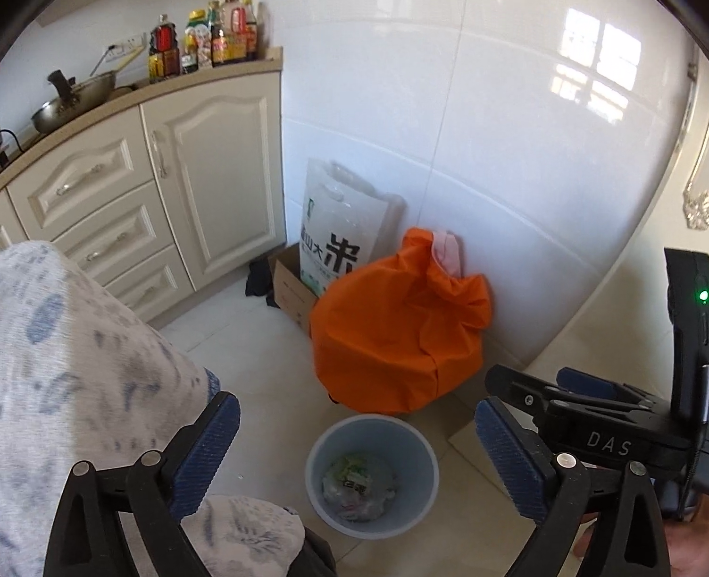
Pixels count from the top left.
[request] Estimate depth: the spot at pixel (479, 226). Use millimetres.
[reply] Approx. 539 mm.
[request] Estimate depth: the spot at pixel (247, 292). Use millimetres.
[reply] Approx. 1081 mm.
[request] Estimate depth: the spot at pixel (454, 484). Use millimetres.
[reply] Approx. 651 mm.
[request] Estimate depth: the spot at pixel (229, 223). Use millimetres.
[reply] Approx. 916 mm.
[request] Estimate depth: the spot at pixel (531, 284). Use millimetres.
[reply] Approx. 502 mm.
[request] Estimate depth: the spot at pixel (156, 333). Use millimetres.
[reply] Approx. 246 mm.
